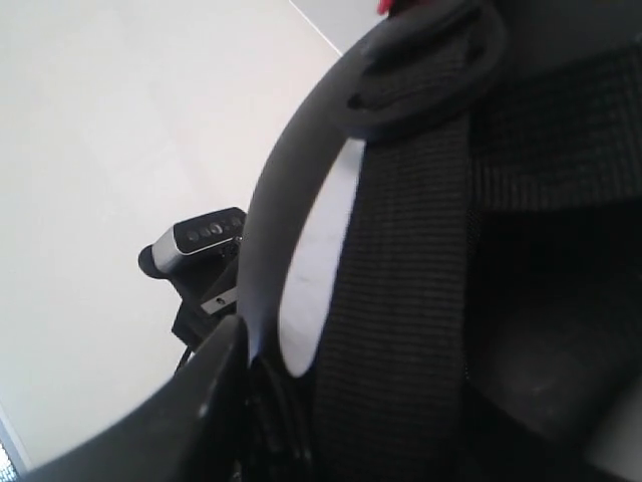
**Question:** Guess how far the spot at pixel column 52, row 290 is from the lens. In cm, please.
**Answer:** 76.9 centimetres.

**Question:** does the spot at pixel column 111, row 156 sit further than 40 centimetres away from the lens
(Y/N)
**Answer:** Y.

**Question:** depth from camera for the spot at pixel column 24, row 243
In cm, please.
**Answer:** 79.5 centimetres.

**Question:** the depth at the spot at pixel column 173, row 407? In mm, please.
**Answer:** 77 millimetres.

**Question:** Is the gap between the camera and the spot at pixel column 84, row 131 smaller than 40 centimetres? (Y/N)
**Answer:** N.

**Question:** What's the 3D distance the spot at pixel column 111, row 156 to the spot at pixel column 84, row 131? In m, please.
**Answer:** 0.070 metres.

